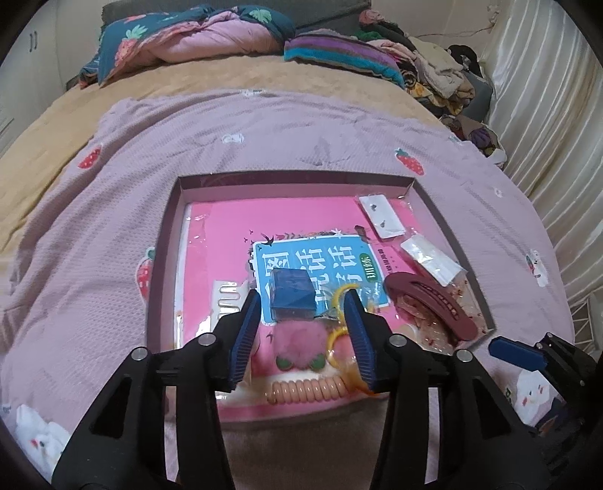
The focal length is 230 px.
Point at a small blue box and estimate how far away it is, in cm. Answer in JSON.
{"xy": [292, 292], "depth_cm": 16.0}
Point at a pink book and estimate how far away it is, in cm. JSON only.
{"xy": [226, 226], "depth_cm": 23.3}
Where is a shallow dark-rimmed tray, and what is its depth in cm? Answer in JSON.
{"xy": [162, 241], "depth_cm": 17.6}
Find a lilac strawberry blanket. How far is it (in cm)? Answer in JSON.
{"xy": [264, 132], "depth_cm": 34.6}
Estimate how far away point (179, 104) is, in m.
0.361
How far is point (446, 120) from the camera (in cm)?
125.7
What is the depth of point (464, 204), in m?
0.340
